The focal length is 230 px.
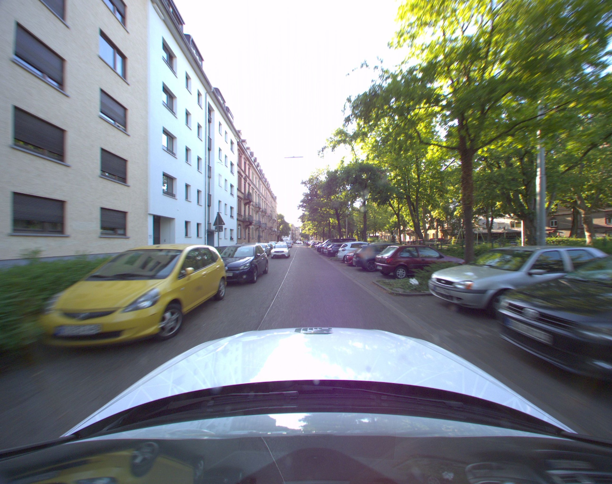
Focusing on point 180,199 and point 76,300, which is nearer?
point 76,300

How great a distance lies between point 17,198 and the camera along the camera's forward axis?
741 centimetres

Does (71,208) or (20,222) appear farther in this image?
(71,208)

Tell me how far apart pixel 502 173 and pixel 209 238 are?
81.5ft

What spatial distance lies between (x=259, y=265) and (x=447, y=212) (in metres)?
54.8

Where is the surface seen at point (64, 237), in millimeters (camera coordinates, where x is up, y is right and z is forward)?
(116, -9514, 8847)

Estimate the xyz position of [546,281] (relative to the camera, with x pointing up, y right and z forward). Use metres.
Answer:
(-0.57, 3.32, 3.22)

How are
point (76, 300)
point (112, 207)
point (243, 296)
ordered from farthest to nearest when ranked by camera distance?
point (112, 207)
point (243, 296)
point (76, 300)

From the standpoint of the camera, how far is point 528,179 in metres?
13.5

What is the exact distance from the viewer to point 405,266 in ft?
29.6

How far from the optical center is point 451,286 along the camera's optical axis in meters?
4.91

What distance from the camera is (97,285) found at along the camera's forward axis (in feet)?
11.8

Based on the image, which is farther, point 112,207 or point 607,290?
point 112,207

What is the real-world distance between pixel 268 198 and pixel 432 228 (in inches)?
1904

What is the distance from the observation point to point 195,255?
5.12 meters

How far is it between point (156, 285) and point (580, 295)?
564cm

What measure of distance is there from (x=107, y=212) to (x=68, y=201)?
6.53 ft

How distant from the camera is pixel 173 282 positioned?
3937mm

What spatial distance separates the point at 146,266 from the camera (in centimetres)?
525

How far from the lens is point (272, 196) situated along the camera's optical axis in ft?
240

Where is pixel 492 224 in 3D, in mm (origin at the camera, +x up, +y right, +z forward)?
(3464, 39566, 49798)

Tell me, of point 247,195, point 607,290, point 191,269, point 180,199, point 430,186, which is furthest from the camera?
point 247,195

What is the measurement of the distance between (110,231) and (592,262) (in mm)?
16127
